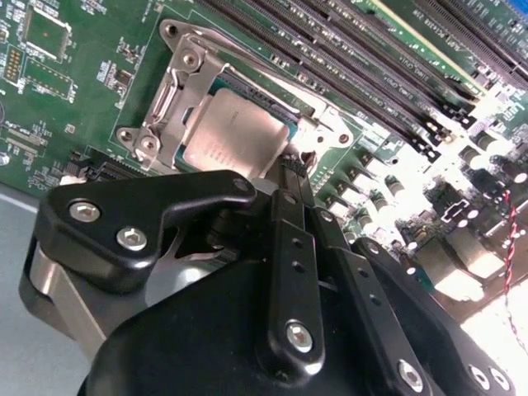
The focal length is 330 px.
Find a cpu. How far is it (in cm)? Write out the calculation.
Position in the image: (235, 133)
Edges: (198, 121), (272, 162)
Apparent span = sqrt((272 - 198)**2 + (162 - 121)**2) = 85 px
Actual span ~ 4.0 cm
Depth = focal length * actual span / apparent span = 330 * 4.0 / 85 = 15.5 cm
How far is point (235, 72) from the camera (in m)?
0.142
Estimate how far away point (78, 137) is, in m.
0.164
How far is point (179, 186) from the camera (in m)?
0.096
